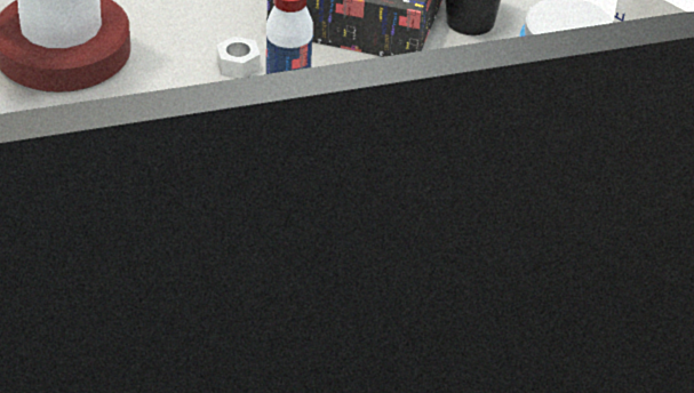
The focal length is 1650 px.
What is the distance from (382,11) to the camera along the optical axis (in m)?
1.600

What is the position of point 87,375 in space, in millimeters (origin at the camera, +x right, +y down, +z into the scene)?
(-131, 90, 827)

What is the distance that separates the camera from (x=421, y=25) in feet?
5.278

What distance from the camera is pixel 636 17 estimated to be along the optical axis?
1.263m

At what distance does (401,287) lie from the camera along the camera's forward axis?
85.2cm

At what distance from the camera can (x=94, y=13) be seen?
1.567m

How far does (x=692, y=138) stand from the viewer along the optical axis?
2.763ft

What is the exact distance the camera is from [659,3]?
1.240 meters

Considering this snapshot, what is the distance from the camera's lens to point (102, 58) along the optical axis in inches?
61.52

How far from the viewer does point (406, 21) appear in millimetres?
1599
